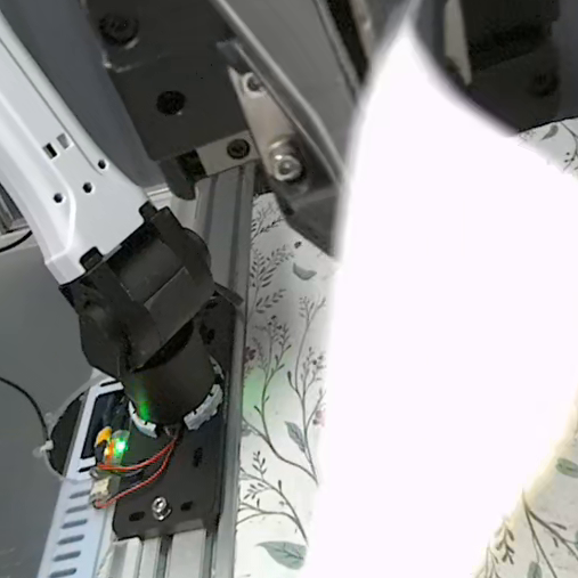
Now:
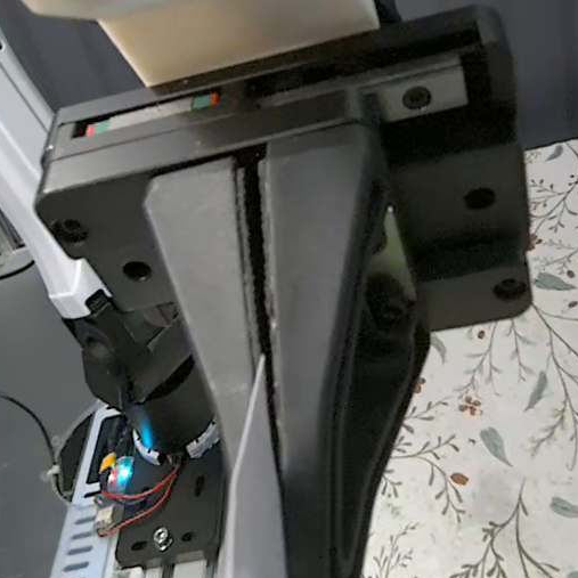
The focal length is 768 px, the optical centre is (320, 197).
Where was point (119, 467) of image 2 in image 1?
[114, 441]
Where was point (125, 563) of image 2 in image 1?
[122, 534]
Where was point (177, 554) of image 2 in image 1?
[175, 524]
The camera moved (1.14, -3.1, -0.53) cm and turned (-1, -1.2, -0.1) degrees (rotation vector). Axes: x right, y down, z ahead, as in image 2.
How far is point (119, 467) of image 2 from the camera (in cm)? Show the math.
Same point in image 1: (114, 441)
Lens distortion: small, but non-square pixels can throw off triangulation
Depth by eye ≈ 54.4 cm
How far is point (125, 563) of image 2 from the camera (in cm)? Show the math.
Same point in image 1: (122, 534)
Lens distortion: small, but non-square pixels can throw off triangulation
Depth by eye ≈ 49.1 cm
